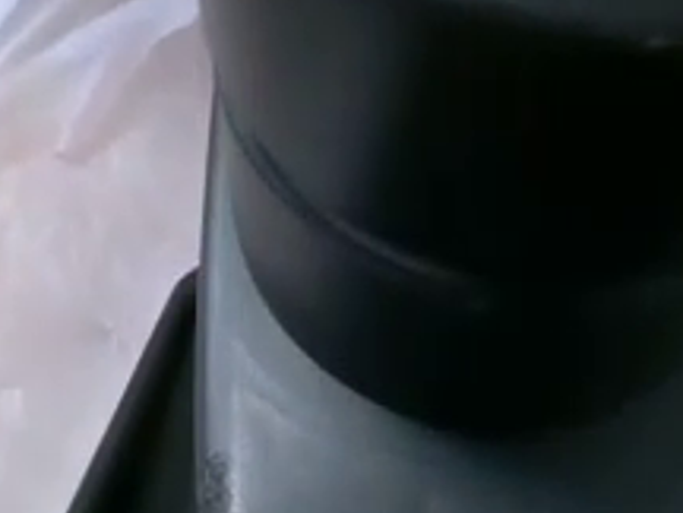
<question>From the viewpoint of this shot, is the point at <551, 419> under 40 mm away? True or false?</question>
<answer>false</answer>
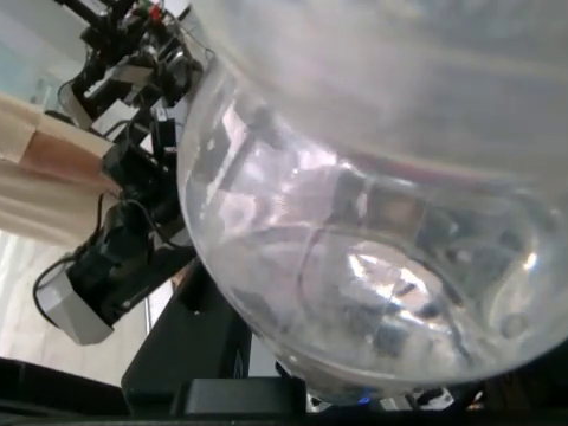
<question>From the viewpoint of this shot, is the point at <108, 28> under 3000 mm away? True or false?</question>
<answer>true</answer>
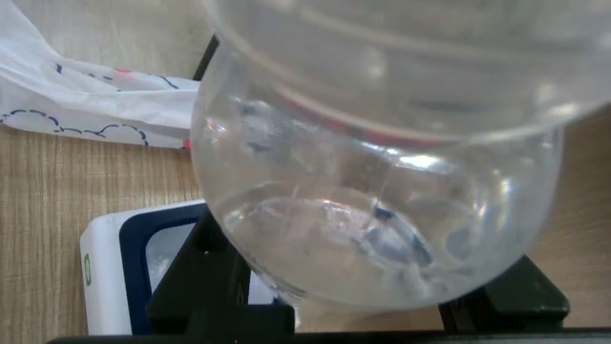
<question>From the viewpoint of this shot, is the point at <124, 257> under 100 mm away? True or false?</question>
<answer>false</answer>
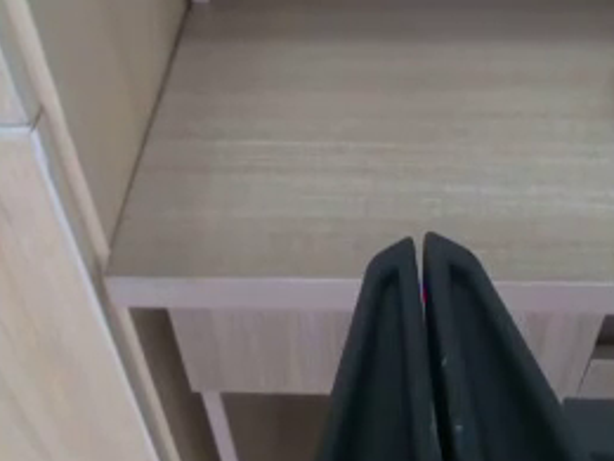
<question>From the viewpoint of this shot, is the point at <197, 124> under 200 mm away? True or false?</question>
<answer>false</answer>
